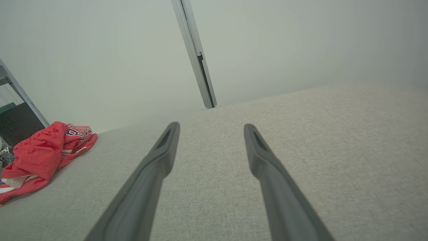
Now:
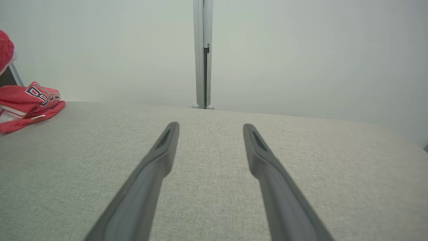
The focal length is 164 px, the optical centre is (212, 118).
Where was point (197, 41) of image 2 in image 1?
[190, 51]
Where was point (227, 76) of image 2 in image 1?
[225, 75]
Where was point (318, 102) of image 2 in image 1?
[315, 74]
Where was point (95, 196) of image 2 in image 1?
hidden
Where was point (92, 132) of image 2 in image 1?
[126, 149]
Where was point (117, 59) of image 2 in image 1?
[127, 88]
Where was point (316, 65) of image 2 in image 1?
[302, 41]
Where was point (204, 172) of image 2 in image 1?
[219, 153]
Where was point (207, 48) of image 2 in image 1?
[200, 56]
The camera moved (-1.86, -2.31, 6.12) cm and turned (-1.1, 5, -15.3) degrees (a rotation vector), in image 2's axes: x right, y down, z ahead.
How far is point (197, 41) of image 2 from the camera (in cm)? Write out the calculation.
In image 1: (190, 51)
Lens distortion: small
With the camera's turn undone = (190, 51) rotated by (1.1, -5, 15.3) degrees = (195, 41)
Parallax in x = 195 − 197 = -2 px, too small to triangulate
Depth by eye ≈ 62.7 cm
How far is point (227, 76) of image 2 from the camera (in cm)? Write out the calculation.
In image 1: (225, 75)
Lens distortion: small
With the camera's turn undone = (225, 75) rotated by (1.1, -5, 15.3) degrees = (222, 75)
Parallax in x = 222 − 227 = -5 px, too small to triangulate
Depth by eye ≈ 67.1 cm
